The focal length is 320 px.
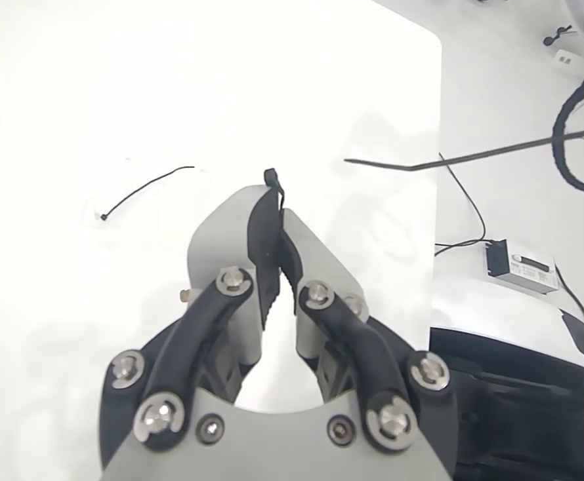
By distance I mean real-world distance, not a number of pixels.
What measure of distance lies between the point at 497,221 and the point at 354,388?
1.502m

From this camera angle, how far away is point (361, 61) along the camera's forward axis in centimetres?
44.8

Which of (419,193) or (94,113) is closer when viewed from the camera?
(94,113)

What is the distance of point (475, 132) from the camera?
1470 mm

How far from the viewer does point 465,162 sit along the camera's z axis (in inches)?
54.23

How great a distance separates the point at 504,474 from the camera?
648mm

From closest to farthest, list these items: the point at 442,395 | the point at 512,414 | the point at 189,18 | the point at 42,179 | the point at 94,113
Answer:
the point at 442,395, the point at 42,179, the point at 94,113, the point at 189,18, the point at 512,414

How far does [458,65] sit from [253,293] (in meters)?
1.999

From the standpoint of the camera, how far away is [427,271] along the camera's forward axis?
0.363 m

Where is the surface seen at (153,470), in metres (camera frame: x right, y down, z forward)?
(-0.025, 0.041, 0.057)

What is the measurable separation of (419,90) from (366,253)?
0.970ft

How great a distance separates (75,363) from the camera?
230mm

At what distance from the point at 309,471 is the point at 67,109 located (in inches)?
14.19

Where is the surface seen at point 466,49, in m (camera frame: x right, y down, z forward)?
(0.981, -1.069, 1.678)

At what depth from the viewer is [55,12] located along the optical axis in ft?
1.005

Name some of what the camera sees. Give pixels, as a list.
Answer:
- thin black strap (503, 149)

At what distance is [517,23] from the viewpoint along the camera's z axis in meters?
1.978

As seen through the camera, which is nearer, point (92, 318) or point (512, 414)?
point (92, 318)
